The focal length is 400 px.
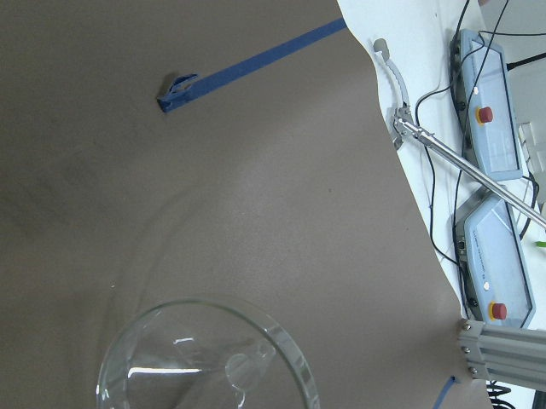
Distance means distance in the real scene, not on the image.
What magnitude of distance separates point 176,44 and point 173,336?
7.32 inches

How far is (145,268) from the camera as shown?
23.2 cm

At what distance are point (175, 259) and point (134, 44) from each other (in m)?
0.133

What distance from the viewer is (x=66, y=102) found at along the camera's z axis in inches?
8.29

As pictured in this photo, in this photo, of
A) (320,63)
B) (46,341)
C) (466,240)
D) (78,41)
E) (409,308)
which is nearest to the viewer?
(46,341)

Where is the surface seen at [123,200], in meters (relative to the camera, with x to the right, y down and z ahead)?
(-0.086, -0.003, 0.226)

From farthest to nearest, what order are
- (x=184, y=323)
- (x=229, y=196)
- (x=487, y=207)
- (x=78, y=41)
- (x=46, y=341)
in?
(x=487, y=207)
(x=229, y=196)
(x=184, y=323)
(x=78, y=41)
(x=46, y=341)

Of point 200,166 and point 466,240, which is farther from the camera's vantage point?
point 466,240

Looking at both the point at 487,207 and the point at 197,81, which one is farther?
the point at 487,207

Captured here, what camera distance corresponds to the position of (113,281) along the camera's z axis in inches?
8.61

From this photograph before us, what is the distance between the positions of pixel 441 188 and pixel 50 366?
0.656m

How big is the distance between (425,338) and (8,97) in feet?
1.431

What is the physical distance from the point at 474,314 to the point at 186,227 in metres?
0.543

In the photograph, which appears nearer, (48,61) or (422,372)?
(48,61)

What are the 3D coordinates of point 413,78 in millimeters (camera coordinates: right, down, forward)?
(242, -220, 683)

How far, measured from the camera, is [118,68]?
0.759ft

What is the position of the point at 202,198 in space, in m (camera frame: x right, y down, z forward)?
(-0.047, -0.005, 0.262)

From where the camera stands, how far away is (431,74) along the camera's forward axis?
73.7 cm

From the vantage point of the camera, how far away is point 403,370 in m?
0.405

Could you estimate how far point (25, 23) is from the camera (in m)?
0.201

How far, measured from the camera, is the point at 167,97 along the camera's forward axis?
251mm

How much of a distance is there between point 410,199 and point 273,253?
0.712 ft

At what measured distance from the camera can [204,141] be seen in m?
0.267
